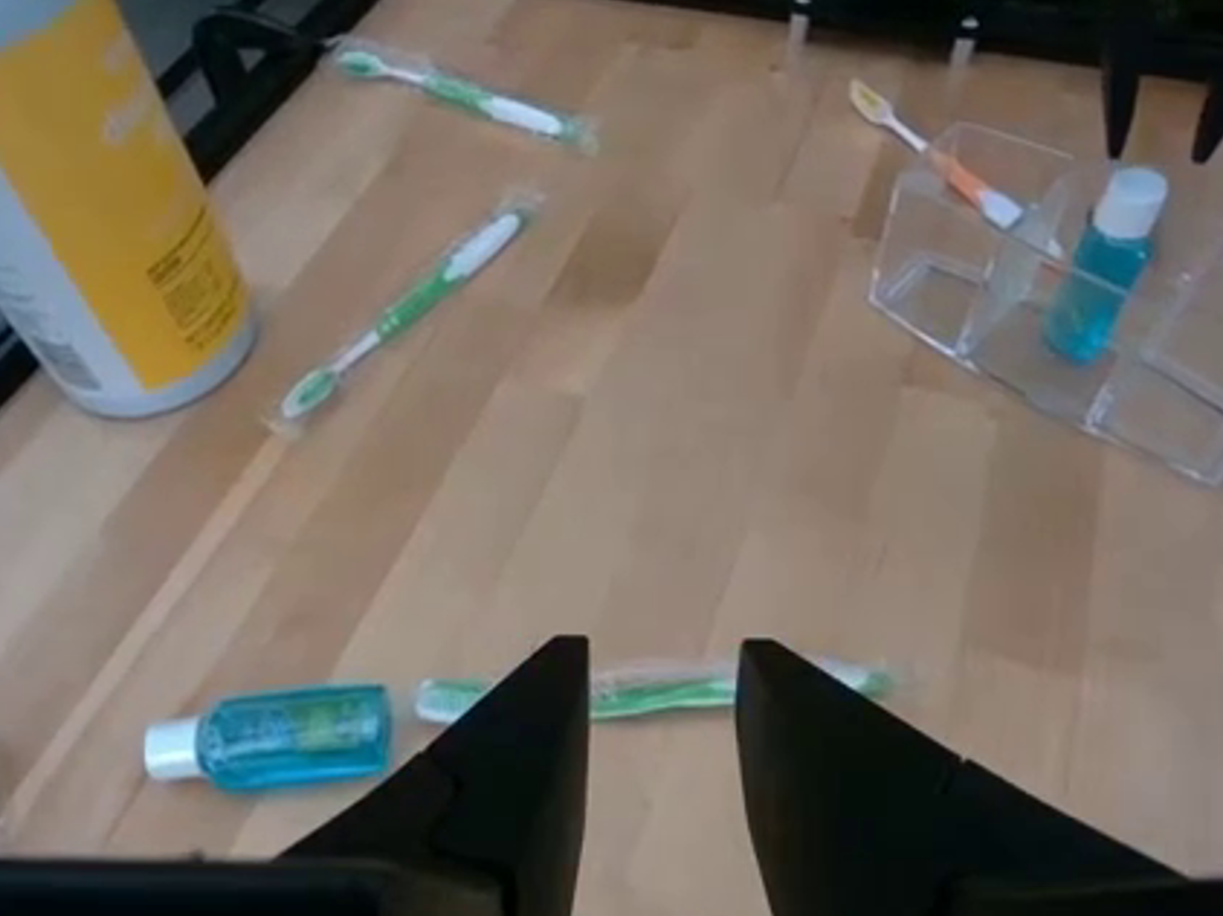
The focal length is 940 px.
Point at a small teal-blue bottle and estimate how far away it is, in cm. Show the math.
Location: (1114, 256)
Opposite edges: (1066, 357), (1152, 169)
Span in pixels = sqrt((1152 - 1066)**2 + (357 - 169)**2) = 207 px
Actual span ~ 9.5 cm
Distance from the camera = focal length * actual span / span in pixels = 940 * 9.5 / 207 = 43.1 cm
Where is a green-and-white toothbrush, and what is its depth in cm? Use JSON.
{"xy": [366, 65], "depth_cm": 63.6}
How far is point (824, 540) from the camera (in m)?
0.409
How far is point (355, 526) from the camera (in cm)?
42.7
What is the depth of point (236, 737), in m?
0.352
